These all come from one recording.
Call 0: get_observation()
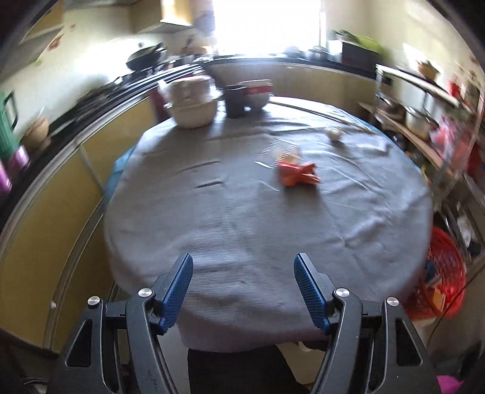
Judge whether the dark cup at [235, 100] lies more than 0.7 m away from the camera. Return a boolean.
False
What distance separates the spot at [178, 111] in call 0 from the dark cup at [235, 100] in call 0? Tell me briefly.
Roughly 0.186 m in a straight line.
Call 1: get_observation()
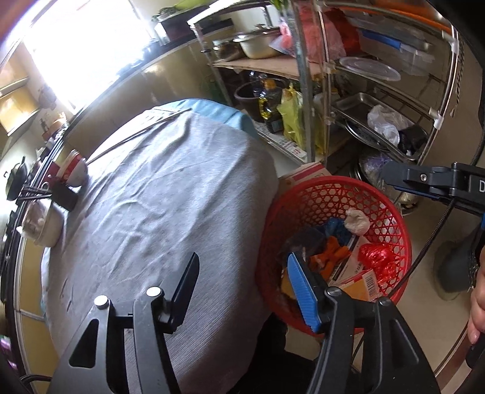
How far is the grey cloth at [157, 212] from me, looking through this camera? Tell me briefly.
Maybe 0.280 m.
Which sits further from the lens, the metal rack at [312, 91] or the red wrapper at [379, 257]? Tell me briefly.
The metal rack is more distant.
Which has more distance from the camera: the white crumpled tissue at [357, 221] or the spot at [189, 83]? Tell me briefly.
The spot at [189, 83], I'd say.
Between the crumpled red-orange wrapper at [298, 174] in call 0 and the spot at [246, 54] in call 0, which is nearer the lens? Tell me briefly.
The crumpled red-orange wrapper at [298, 174] in call 0 is closest.
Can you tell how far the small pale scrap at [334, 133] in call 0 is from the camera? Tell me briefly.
About 0.421 m.
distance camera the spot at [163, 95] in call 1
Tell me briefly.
1.215 m, roughly.
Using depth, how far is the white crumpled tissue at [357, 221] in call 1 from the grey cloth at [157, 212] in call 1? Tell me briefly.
It's about 0.334 m.
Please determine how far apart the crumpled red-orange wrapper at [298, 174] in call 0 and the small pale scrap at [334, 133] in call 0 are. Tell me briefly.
They're about 0.223 m apart.
